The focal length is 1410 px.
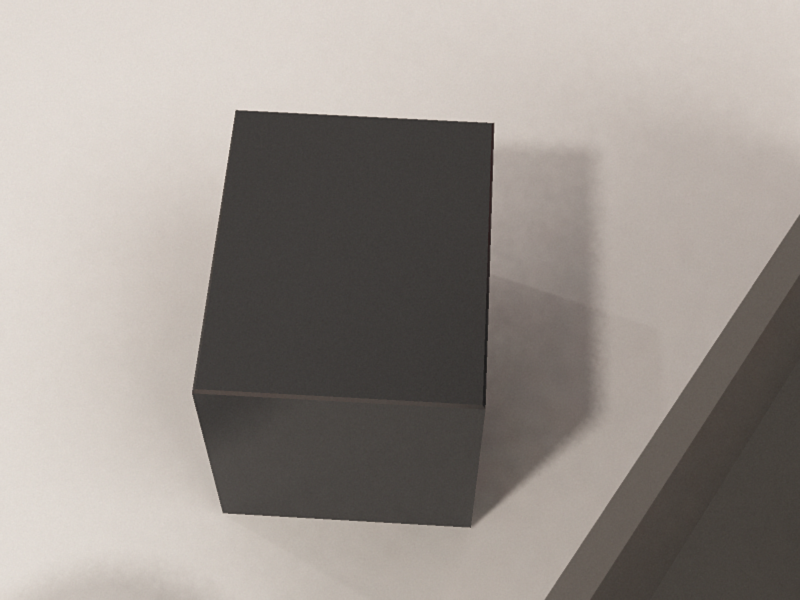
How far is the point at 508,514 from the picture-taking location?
1.356 feet

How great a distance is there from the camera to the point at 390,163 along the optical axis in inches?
15.13

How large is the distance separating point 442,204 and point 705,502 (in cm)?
10.9

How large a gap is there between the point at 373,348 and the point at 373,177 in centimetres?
5.3

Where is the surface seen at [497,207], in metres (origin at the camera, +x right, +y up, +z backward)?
(0.032, 0.031, -0.471)

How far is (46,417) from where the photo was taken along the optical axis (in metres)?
0.43

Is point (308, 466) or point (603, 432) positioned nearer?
point (308, 466)

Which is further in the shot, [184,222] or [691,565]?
[184,222]

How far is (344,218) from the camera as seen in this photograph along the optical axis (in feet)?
1.23

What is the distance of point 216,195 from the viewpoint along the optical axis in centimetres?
47.3

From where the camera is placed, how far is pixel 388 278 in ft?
1.20

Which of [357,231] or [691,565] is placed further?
[691,565]

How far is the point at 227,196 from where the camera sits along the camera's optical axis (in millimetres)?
378

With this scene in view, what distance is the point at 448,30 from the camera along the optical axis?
51.1 cm

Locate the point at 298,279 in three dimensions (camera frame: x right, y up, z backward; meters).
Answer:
(-0.026, 0.005, -0.365)

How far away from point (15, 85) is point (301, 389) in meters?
0.21

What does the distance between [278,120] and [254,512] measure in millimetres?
113
